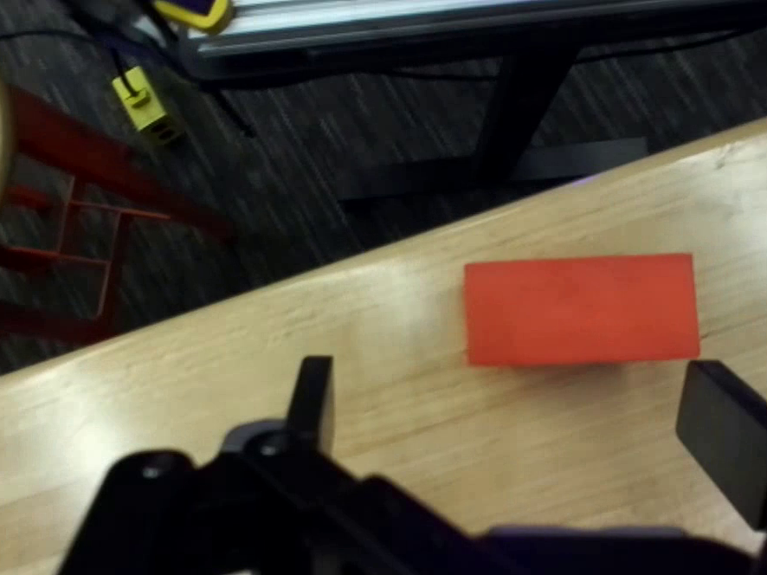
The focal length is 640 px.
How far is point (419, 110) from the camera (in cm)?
134.3
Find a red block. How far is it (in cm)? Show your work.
Location: (578, 310)
Edge pixels: (466, 315), (695, 305)
Apparent size = sqrt((695 - 466)**2 + (315 - 305)**2) = 229 px
True size ~ 8.0 cm
Depth = focal length * true size / apparent size = 640 * 8.0 / 229 = 22.4 cm
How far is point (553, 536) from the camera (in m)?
0.10
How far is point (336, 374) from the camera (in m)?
0.27
